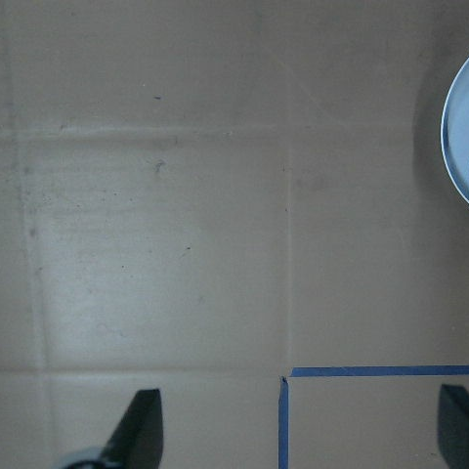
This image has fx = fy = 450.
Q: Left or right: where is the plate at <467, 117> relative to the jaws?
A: Right.
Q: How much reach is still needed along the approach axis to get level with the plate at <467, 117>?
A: 0.267 meters.
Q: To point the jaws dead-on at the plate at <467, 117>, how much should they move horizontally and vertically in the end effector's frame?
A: Right by 0.170 meters; up by 0.138 meters.
